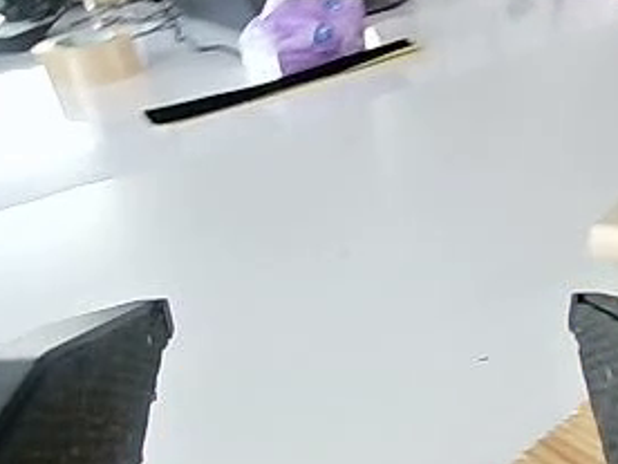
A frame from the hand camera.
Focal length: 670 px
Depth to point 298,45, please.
Depth: 0.726 metres.

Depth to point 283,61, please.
Depth: 0.728 metres.

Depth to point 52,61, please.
Depth: 0.815 metres.

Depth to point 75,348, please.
Depth: 0.075 metres.

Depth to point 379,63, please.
Depth: 0.741 metres.

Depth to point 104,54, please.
Depth: 0.812 metres.

